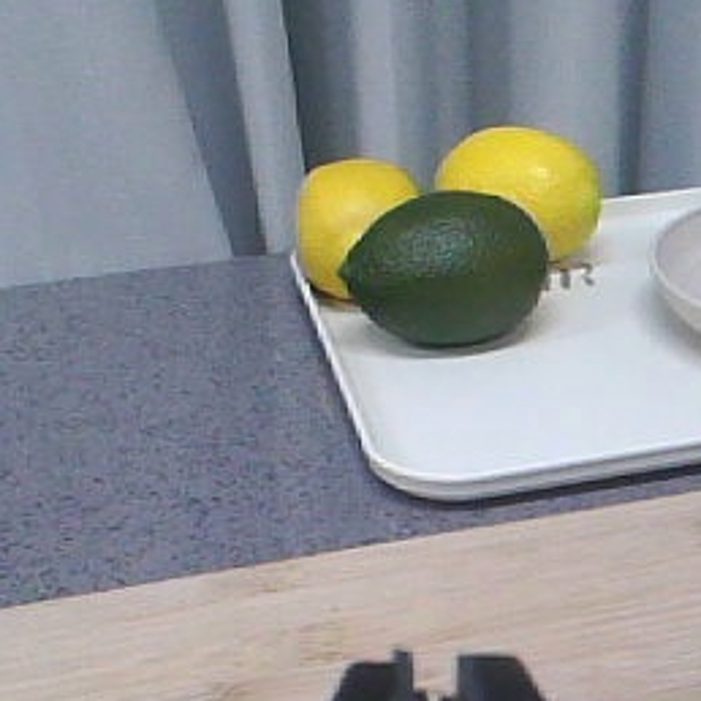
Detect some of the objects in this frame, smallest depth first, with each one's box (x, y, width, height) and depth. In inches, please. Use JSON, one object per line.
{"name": "yellow lemon", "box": [296, 158, 122, 141], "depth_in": 23.2}
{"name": "yellow lemon", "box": [435, 125, 168, 136], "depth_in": 24.0}

